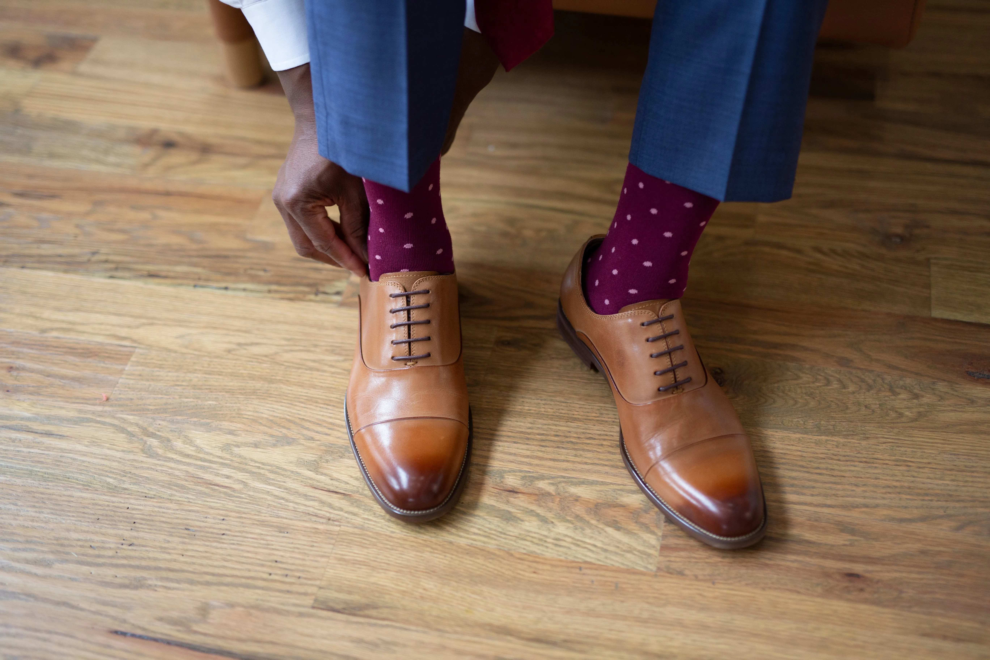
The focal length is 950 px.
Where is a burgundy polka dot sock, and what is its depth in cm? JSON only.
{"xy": [645, 242], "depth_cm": 83.0}
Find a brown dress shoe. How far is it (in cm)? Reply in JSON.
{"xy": [667, 415], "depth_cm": 84.2}
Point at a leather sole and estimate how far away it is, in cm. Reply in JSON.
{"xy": [634, 472], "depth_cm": 84.8}
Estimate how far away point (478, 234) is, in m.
1.07
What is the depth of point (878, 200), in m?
1.10
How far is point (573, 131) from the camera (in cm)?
119.4
